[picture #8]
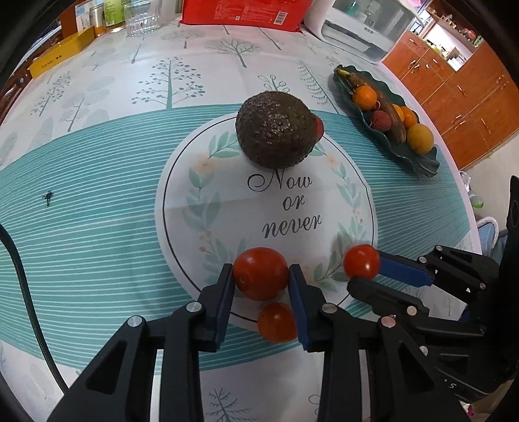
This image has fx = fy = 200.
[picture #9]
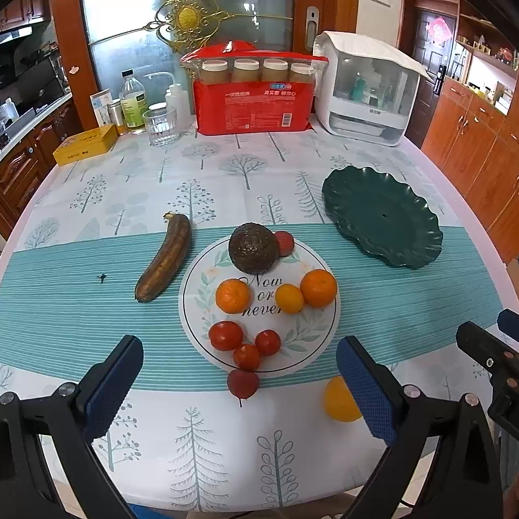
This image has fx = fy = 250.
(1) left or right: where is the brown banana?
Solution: left
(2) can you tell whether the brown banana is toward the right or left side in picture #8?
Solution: right
